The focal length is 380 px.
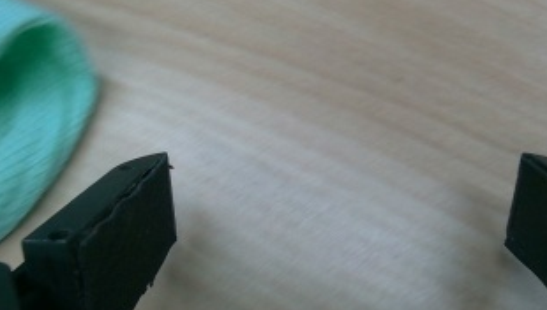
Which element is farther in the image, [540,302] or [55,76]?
[55,76]

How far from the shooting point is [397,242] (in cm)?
10.2

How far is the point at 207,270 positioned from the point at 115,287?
0.038 metres

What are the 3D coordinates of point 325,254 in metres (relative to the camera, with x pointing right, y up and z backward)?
(0.014, -0.027, -0.103)

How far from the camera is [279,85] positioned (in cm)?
12.3

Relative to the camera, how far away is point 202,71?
0.419ft

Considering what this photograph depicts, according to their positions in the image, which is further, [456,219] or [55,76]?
[55,76]

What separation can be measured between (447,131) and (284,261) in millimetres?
62

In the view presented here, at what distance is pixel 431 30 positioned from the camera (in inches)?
4.95

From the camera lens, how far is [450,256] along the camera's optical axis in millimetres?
99

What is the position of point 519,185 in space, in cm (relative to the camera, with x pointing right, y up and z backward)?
(5.4, -0.7, -7.9)

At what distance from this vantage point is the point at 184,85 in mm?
126

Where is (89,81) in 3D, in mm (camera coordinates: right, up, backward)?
(-58, 23, -126)

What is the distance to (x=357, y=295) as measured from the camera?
0.323 ft

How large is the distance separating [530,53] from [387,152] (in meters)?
0.062

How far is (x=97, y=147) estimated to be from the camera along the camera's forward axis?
4.75 inches

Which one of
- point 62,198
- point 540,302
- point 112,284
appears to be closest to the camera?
point 112,284

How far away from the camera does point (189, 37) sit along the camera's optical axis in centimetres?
13.3

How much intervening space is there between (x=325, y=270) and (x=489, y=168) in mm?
56

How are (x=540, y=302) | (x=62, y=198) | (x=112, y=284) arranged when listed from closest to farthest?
(x=112, y=284)
(x=540, y=302)
(x=62, y=198)

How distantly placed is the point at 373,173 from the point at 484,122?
0.039 m

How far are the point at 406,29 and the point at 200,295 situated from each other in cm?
10.5

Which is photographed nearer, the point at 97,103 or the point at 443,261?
the point at 443,261
